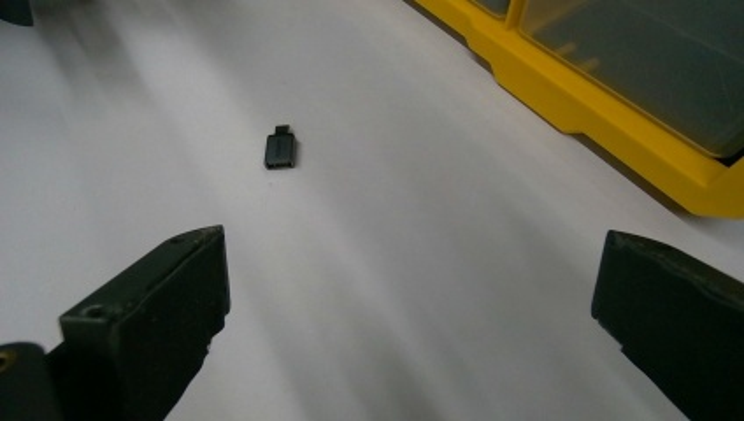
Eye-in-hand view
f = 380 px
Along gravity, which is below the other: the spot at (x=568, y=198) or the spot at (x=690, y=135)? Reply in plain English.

It's the spot at (x=568, y=198).

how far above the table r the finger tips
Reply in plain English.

The drop is 2.2 inches.

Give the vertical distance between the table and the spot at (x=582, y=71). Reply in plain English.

Its height is 1.1 inches.

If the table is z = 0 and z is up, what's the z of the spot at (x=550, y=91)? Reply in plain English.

It's 0.8 inches up.

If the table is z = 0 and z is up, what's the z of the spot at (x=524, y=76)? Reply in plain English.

Its height is 0.7 inches.

